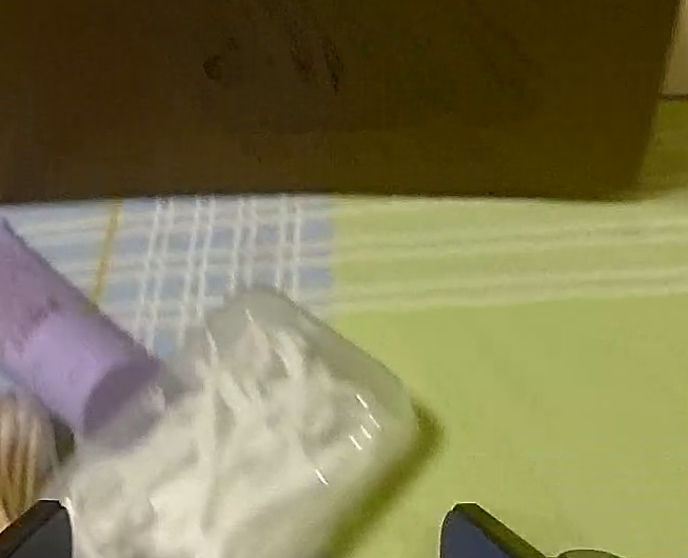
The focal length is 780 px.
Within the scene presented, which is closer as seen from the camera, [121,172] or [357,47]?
[357,47]

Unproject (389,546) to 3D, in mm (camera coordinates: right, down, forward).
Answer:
(12, 64, 180)

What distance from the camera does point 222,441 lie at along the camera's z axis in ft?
0.567

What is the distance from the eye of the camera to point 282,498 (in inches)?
6.53

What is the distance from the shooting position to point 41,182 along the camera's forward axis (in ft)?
0.775

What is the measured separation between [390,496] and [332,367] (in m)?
0.035

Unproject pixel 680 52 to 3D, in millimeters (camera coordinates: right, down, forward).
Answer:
(117, -78, 246)

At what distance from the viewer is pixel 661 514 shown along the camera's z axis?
0.573ft

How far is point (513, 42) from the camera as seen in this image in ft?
0.565

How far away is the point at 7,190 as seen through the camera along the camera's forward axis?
0.790 feet

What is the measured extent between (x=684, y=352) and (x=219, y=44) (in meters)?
0.142

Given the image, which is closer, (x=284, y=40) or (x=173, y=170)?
(x=284, y=40)

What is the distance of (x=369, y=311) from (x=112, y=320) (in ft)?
0.245

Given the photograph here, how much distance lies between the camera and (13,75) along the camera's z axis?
0.191 m

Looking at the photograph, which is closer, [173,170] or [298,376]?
[298,376]

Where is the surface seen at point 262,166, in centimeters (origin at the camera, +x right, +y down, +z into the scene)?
(-2.3, -3.2, 22.2)

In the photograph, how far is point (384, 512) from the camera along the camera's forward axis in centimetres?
18.4

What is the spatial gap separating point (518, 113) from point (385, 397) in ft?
0.258

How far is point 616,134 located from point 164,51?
11.7cm

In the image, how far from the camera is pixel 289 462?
0.169 metres
